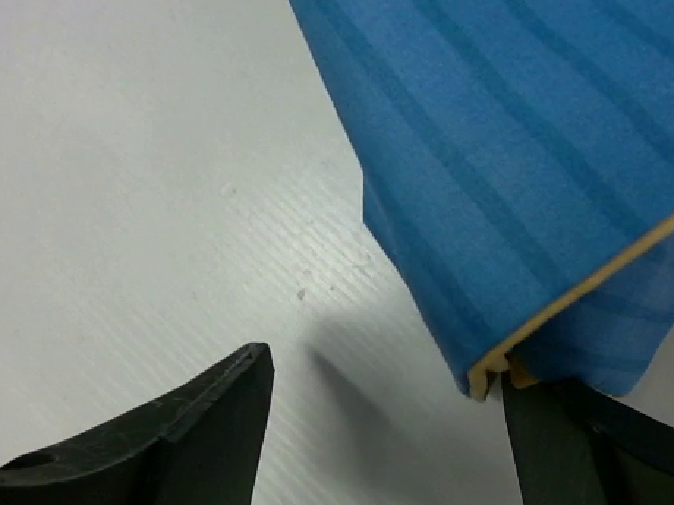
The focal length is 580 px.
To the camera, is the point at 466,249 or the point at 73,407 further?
the point at 73,407

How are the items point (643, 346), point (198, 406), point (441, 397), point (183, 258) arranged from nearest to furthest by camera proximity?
point (198, 406) → point (643, 346) → point (441, 397) → point (183, 258)

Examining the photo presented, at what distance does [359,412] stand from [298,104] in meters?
0.09

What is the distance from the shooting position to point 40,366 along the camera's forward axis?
0.21 m

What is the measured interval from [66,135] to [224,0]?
0.07 meters

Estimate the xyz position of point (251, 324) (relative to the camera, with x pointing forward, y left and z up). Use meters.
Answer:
(0.175, 0.025, -0.022)

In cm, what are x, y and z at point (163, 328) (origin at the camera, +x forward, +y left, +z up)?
(18.6, 5.4, -2.4)

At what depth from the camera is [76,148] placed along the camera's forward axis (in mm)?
195

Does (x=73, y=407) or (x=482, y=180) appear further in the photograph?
(x=73, y=407)

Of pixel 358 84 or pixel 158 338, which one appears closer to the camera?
pixel 358 84

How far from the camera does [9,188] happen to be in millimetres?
207

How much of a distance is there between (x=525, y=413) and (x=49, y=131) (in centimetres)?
17.4

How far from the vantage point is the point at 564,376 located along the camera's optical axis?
117mm

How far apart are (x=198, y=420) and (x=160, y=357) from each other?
9.7 cm

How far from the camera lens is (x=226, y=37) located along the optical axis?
17.3 centimetres

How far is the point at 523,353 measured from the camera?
0.12 meters

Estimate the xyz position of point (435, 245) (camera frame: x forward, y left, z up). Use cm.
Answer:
(11.3, -2.0, 0.1)

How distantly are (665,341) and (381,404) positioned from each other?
0.249ft

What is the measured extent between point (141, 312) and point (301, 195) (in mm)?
67

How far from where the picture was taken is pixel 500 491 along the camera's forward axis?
0.489 ft

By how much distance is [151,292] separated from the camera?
7.37 inches

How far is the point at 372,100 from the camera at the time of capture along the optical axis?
12.7 centimetres

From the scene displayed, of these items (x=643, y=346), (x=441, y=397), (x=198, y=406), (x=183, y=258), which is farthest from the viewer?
(x=183, y=258)
